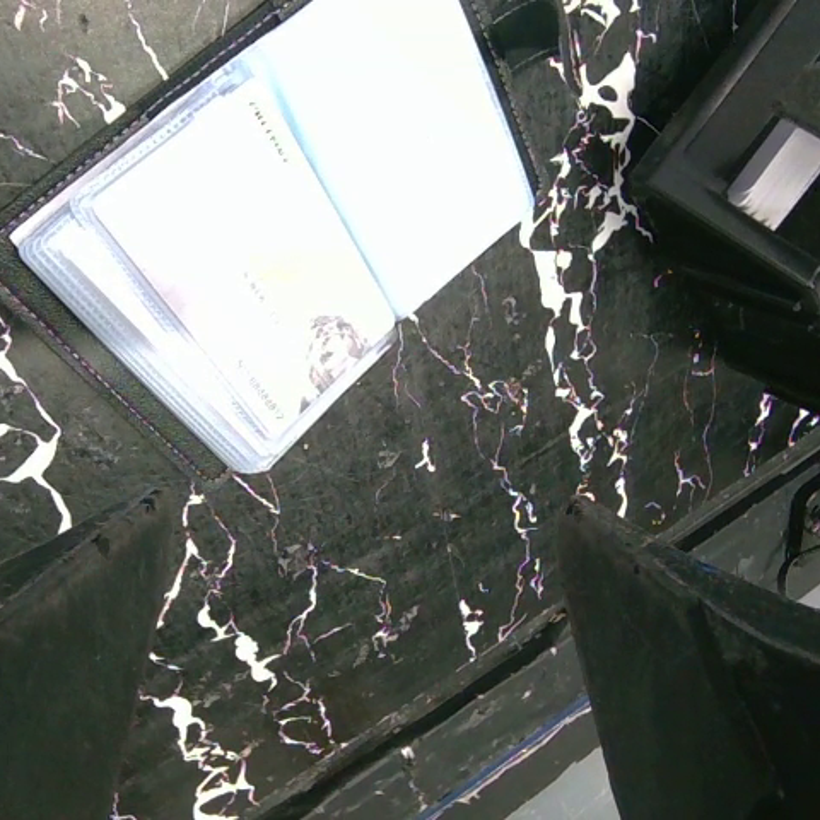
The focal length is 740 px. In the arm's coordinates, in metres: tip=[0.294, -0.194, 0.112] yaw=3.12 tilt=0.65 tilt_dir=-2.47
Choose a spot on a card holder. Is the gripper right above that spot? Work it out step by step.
Card holder: pixel (147, 308)
Spot straight below the gripper: (228, 371)
Gap right in the picture ≈ -0.019 m
Gap up in the picture ≈ 0.022 m
Picture right, in the arm's axes = (cos(yaw), sin(yaw)) = (cos(3.12), sin(3.12)) = (-1.000, 0.022)
Picture up, in the arm's axes = (-sin(yaw), cos(yaw)) = (-0.022, -1.000)
Move = gap right * picture right + gap up * picture up = -0.019 * (-1.000, 0.022) + 0.022 * (-0.022, -1.000) = (0.019, -0.022) m
New position = tip + move = (0.294, -0.194) + (0.019, -0.022) = (0.313, -0.216) m
Length of the move = sqrt(0.019^2 + (-0.022)^2) = 0.029 m
Lined up (within 0.02 m)? 0.029 >= 0.02, so no
